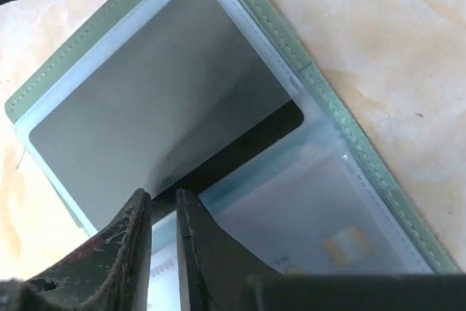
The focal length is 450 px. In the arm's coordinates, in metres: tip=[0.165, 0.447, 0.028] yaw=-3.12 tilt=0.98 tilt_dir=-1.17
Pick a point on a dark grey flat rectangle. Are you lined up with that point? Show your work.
Dark grey flat rectangle: at (152, 111)
Where the gripper would land if lowered straight down: (176, 194)
Error right in the image ≈ -0.008 m
Error up in the image ≈ 0.028 m
Image right, in the arm's axes = (cos(yaw), sin(yaw)) = (cos(-3.12), sin(-3.12)) = (-1.000, -0.022)
Image up, in the arm's axes = (-sin(yaw), cos(yaw)) = (0.022, -1.000)
Move = error right × image right + error up × image up = -0.008 × (-1.000, -0.022) + 0.028 × (0.022, -1.000) = (0.009, -0.028) m
New position = tip + move = (0.165, 0.447) + (0.009, -0.028) = (0.174, 0.419) m
Distance to move = √(0.009² + (-0.028)²) = 0.029 m
Lined up (within 0.02 m)? 0.029 ≥ 0.02, so no
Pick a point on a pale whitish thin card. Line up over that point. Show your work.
Pale whitish thin card: at (334, 241)
Where the gripper would land if lowered straight down: (176, 194)
Error right in the image ≈ 0.052 m
Error up in the image ≈ -0.012 m
Image right, in the arm's axes = (cos(yaw), sin(yaw)) = (cos(-3.12), sin(-3.12)) = (-1.000, -0.022)
Image up, in the arm's axes = (-sin(yaw), cos(yaw)) = (0.022, -1.000)
Move = error right × image right + error up × image up = 0.052 × (-1.000, -0.022) + (-0.012) × (0.022, -1.000) = (-0.052, 0.011) m
New position = tip + move = (0.165, 0.447) + (-0.052, 0.011) = (0.113, 0.458) m
Distance to move = √((-0.052)² + 0.011²) = 0.053 m
Already lined up (within 0.02 m)? 0.053 ≥ 0.02, so no
